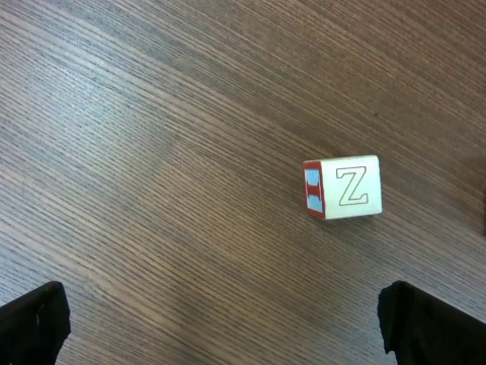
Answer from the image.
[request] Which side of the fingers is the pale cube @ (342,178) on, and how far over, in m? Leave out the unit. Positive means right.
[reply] +0.056
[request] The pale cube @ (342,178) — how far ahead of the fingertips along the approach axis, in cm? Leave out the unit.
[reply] 7.7
